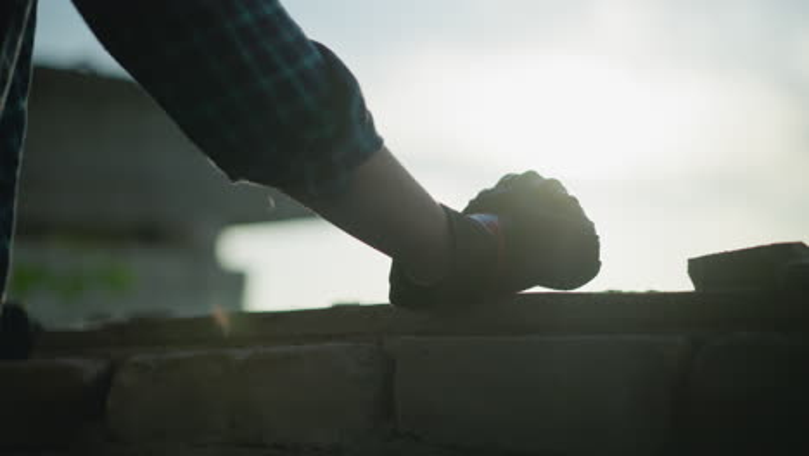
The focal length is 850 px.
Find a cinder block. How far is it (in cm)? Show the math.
Position in the image: (253, 396)
Opposite edges: (111, 403), (384, 389)
Span in pixels = sqrt((384 - 111)**2 + (403 - 389)**2) = 273 px
True span ~ 27.0 cm
Distance from the camera = focal length * true span / span in pixels = 850 * 27.0 / 273 = 84.1 cm
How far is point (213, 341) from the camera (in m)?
0.885
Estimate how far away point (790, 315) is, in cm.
77.7
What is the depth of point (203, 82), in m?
0.725
